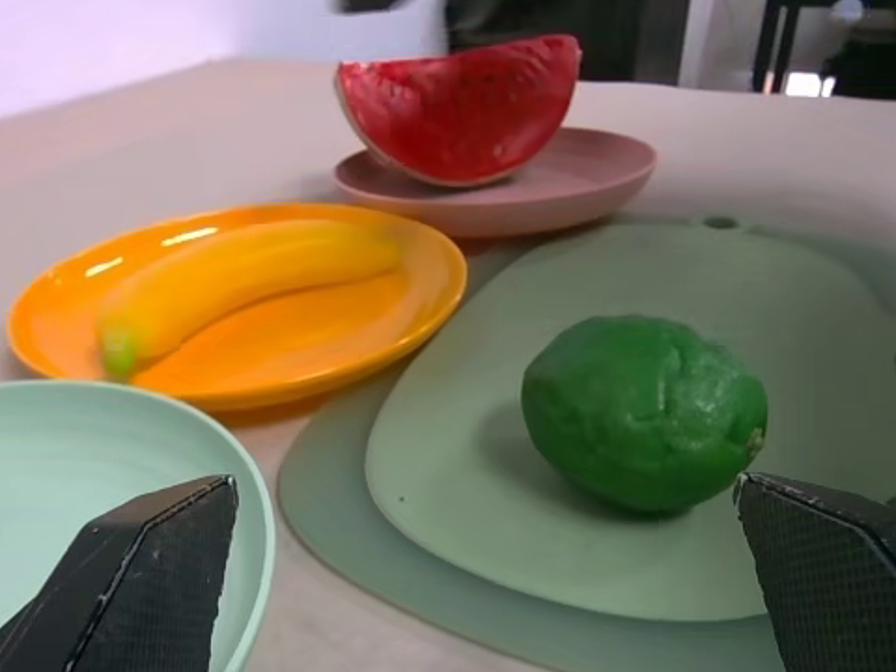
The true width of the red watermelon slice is 78mm.
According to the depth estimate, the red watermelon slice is 442mm from the camera.
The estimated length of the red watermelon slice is 132mm.
